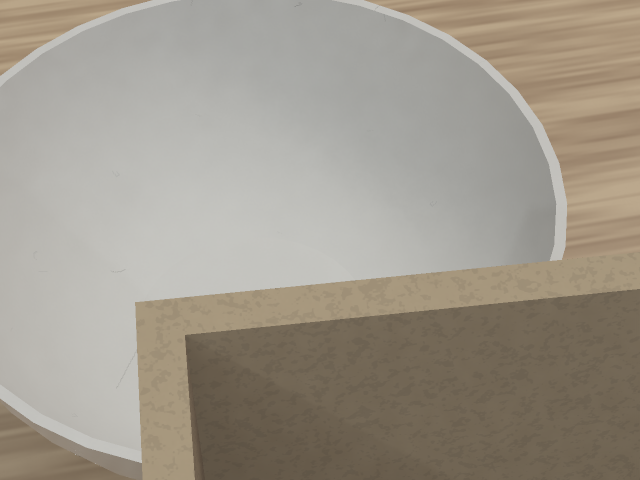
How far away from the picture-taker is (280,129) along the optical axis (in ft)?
1.58

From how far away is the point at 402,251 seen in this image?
18.24 inches

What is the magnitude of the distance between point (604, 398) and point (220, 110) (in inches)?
9.26

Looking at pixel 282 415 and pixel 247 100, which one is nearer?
pixel 282 415

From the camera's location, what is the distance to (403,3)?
0.56 metres

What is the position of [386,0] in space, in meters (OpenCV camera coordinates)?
(0.025, -0.092, 0.559)

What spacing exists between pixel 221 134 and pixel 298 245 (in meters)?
0.04

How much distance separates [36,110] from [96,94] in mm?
22

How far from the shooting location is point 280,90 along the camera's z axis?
0.48 m

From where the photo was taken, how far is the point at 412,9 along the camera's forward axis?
555 mm

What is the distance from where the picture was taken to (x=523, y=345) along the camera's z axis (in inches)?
10.10

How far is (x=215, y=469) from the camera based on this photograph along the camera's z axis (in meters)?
0.28

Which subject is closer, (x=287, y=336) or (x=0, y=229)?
(x=287, y=336)

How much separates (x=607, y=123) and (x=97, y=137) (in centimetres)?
17.9

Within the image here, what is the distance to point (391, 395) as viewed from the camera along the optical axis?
0.864 ft

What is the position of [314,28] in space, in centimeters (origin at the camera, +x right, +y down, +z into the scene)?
(-0.2, -6.8, 46.7)

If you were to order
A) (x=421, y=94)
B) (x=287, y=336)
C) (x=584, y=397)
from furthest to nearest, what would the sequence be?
(x=421, y=94)
(x=584, y=397)
(x=287, y=336)
